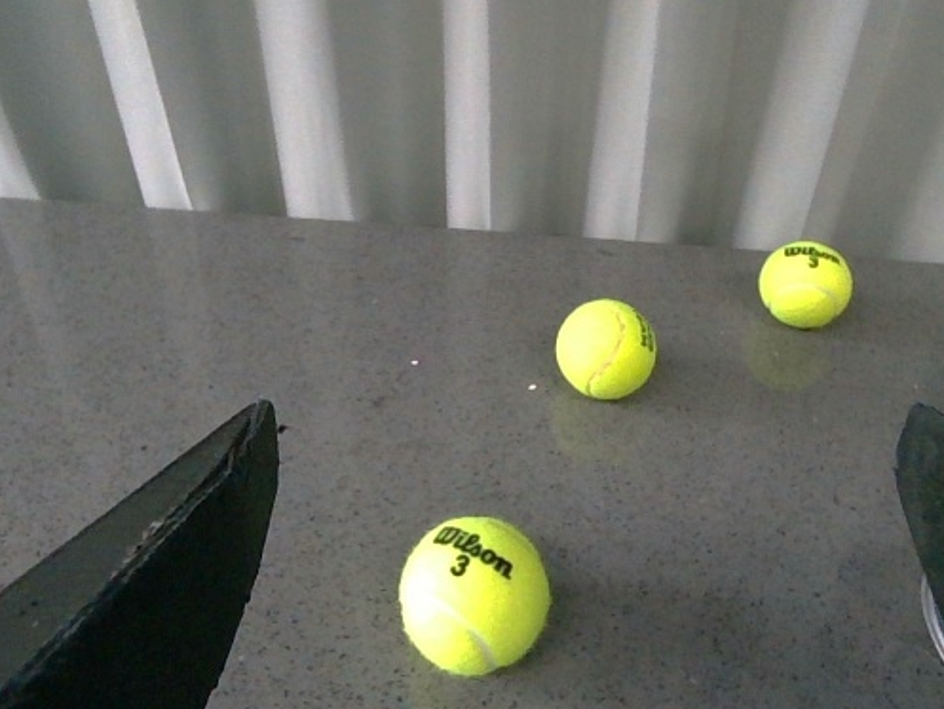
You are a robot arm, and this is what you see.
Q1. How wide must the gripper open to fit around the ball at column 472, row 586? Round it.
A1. 7 cm.

